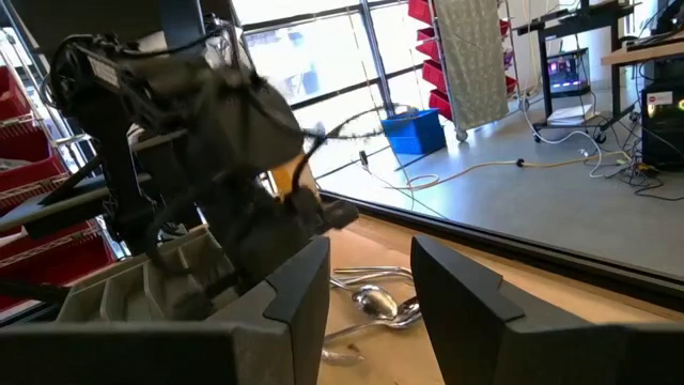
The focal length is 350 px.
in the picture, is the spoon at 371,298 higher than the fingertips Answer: No.
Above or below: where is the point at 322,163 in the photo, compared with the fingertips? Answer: The point at 322,163 appears above the fingertips in the photo.
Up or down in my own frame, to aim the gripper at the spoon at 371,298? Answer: It's down.
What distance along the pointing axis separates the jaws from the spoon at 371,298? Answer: Around 23.7 cm forward.
